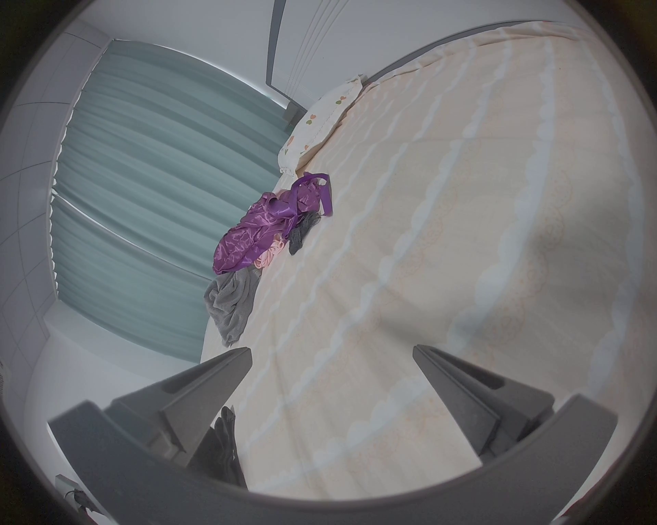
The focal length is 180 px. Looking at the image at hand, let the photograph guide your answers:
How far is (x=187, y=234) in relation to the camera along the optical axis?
1.325m

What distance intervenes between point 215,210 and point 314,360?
63.16 inches

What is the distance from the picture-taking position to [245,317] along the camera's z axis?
40.1 centimetres

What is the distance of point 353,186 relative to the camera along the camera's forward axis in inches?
9.91

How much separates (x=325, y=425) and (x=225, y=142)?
1688 mm

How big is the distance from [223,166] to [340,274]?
154.4 cm

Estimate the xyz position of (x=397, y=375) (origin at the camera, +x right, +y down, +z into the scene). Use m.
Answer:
(0.047, 0.076, 0.102)

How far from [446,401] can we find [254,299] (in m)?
0.439

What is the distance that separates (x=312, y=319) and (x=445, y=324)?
5.62 inches

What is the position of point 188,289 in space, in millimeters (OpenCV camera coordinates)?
(-1460, 280, 1554)

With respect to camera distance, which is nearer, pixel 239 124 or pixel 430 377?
pixel 430 377

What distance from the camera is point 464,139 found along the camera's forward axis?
0.120m

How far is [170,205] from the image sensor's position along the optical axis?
1155 millimetres

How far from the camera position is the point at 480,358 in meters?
0.069

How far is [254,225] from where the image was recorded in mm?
409

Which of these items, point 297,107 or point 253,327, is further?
point 297,107

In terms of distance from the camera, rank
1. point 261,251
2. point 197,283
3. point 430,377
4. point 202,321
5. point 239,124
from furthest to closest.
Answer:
point 202,321
point 197,283
point 239,124
point 261,251
point 430,377

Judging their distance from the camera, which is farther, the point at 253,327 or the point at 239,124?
the point at 239,124

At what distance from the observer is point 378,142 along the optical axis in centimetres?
24.7

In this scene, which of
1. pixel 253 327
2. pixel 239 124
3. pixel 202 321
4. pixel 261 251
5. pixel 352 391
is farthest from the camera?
pixel 202 321

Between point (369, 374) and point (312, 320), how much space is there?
0.323 ft

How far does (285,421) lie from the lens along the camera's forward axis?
0.160 meters

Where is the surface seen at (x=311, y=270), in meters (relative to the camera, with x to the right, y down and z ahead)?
(-0.024, 0.011, 0.250)
